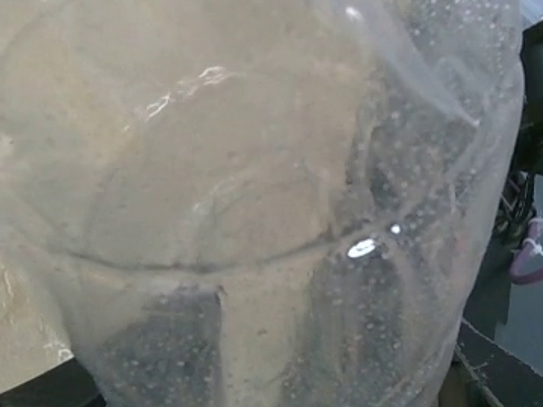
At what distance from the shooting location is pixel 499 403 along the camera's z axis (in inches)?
2.86

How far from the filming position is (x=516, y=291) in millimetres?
464

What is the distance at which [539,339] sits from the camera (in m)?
0.457

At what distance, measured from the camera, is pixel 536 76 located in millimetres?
363

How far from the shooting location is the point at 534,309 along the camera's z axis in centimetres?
46.8

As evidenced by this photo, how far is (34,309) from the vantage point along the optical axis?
0.296 metres
